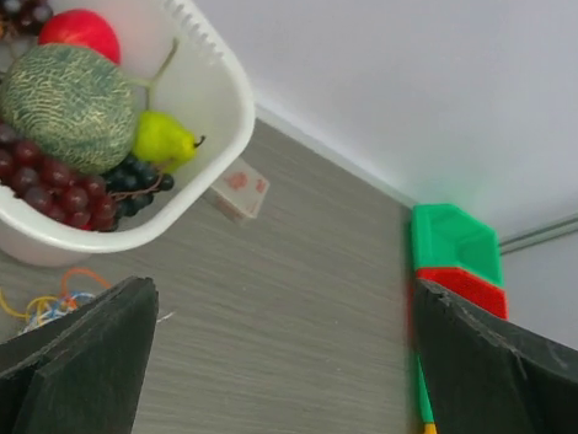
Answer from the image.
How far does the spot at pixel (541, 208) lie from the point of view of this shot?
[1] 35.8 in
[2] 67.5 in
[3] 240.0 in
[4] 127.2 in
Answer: 1
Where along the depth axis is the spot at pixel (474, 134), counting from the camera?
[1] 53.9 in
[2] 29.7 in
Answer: 2
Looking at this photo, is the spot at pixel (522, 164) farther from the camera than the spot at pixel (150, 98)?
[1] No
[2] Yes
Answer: 2
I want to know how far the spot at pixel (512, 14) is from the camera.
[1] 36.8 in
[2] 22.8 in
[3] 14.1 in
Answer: 2
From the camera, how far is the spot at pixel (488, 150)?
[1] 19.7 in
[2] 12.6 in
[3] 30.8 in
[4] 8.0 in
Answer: 3
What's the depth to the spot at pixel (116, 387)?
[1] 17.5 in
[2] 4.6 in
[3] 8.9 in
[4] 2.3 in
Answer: 2
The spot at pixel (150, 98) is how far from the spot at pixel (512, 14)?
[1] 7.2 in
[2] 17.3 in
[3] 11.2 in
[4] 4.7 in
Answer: 2
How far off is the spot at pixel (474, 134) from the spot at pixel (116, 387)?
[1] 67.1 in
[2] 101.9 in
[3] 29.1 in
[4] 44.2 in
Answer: 3
